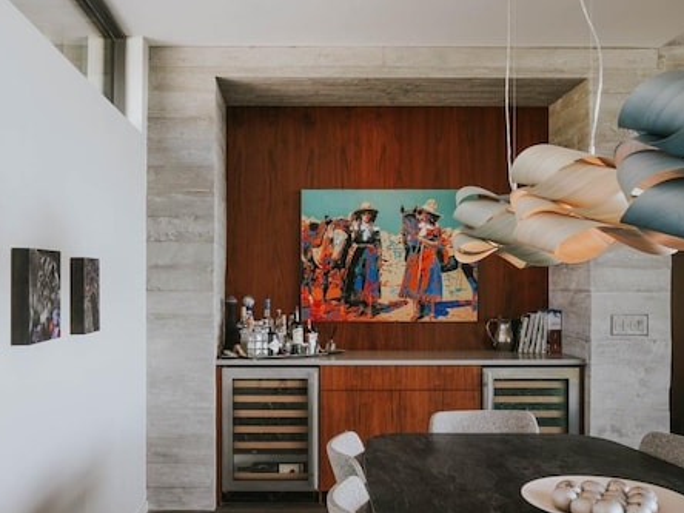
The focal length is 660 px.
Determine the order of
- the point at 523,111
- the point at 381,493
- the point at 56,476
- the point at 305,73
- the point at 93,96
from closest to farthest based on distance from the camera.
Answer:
the point at 381,493, the point at 56,476, the point at 93,96, the point at 305,73, the point at 523,111

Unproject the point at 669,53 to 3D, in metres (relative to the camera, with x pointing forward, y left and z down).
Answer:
(4.38, -2.12, -1.31)

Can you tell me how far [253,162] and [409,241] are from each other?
1292mm

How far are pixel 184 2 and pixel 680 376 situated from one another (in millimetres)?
4819

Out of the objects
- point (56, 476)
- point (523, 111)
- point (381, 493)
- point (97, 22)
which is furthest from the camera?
point (523, 111)

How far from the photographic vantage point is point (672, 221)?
111cm

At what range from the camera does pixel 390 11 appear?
12.2 feet

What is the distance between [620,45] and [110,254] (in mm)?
3416

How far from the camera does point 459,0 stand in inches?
141

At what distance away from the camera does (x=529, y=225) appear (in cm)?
176

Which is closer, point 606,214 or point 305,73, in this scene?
point 606,214

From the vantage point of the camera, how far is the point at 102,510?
10.2 feet

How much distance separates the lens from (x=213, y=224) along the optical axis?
4.20 m

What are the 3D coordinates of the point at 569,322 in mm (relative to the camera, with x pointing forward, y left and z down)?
(4628, -1581, 464)

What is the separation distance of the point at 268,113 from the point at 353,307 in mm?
1576

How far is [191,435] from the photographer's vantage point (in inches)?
161

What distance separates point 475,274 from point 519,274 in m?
0.37

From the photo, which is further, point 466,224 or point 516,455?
point 516,455

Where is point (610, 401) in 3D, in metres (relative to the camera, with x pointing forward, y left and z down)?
(4.30, -1.74, 0.94)

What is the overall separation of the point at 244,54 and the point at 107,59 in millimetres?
852

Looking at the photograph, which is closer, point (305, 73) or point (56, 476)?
point (56, 476)

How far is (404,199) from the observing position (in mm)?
4902

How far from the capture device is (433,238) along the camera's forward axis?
4895 millimetres
